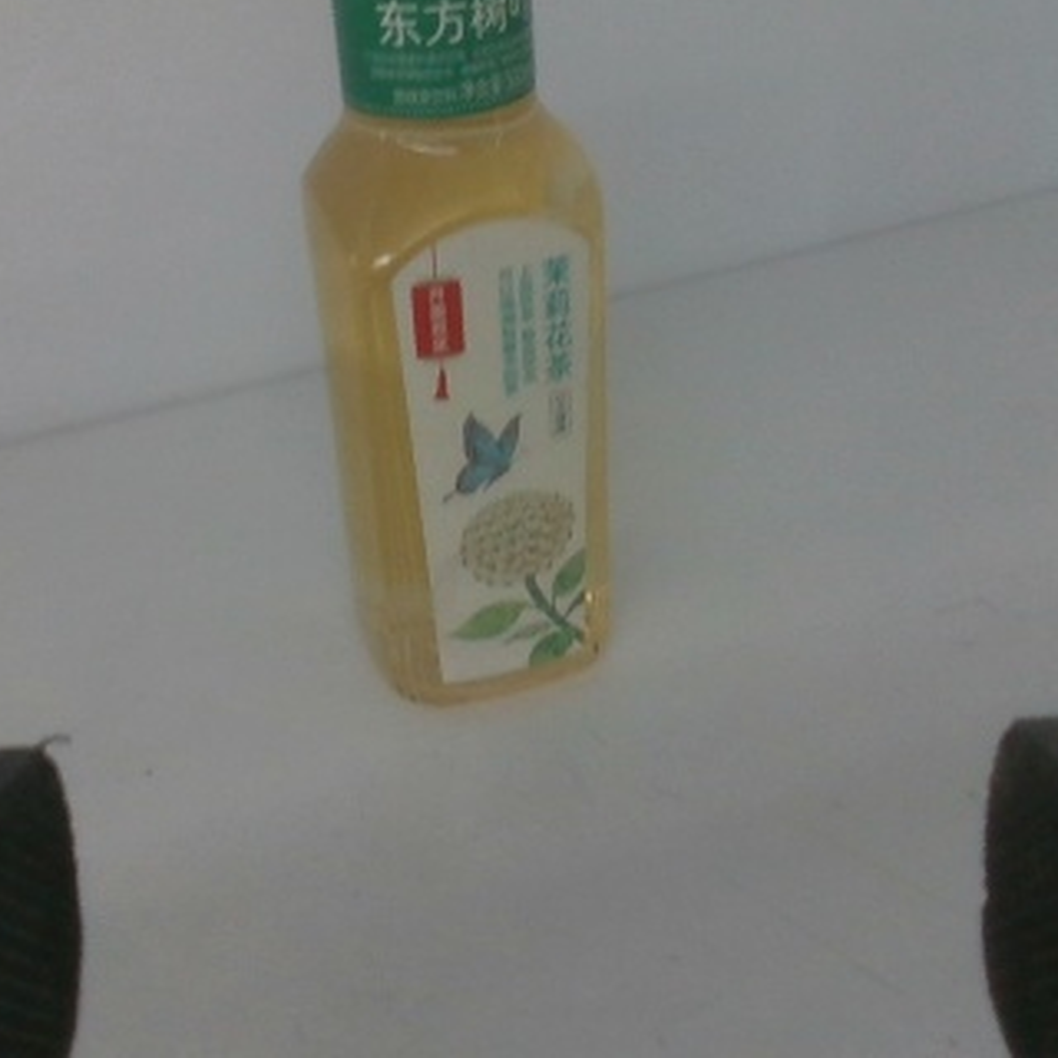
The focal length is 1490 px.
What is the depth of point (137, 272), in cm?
48.2
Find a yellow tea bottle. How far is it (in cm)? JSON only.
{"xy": [451, 176], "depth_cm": 30.0}
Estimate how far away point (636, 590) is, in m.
0.405
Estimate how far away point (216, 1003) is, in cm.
29.9
